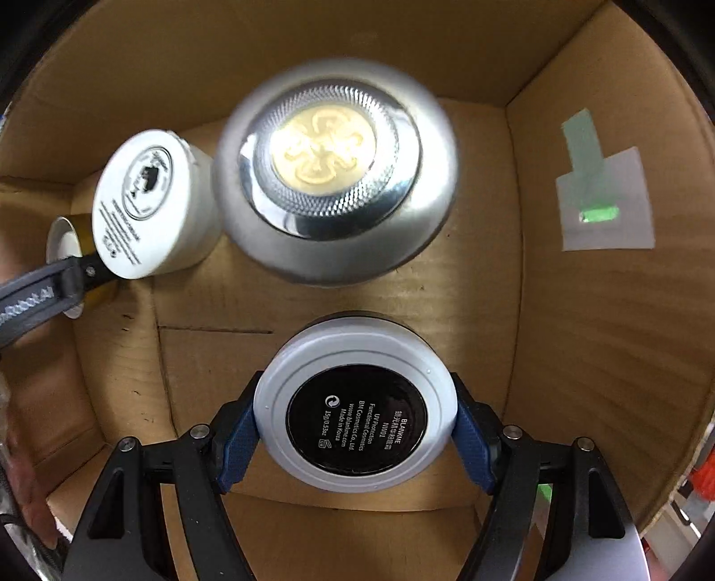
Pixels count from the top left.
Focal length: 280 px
<question>What's the z-distance of the pale compact at (356, 411) from the camera?
(A) 0.366 m
(B) 0.184 m
(C) 0.093 m</question>
<answer>(C) 0.093 m</answer>
<question>What's the z-distance of the spot at (292, 382) from the camera?
(A) 0.200 m
(B) 0.091 m</question>
<answer>(B) 0.091 m</answer>
<question>Who is nearer to the camera, the spot at (574, 195) or the spot at (533, 292)?
(A) the spot at (533, 292)
(B) the spot at (574, 195)</question>
<answer>(B) the spot at (574, 195)</answer>
<question>Please tell me the depth of the spot at (365, 491) as seen from the camera.
(A) 0.059 m
(B) 0.095 m
(C) 0.023 m
(D) 0.037 m</question>
<answer>(B) 0.095 m</answer>
<question>Which one's further back, the spot at (378, 445) or the spot at (249, 522)?
(A) the spot at (249, 522)
(B) the spot at (378, 445)</question>
<answer>(A) the spot at (249, 522)</answer>
<question>How far into the scene is the spot at (499, 306), counting from the camera?
(A) 0.063 m
(B) 0.118 m</question>
<answer>(B) 0.118 m</answer>
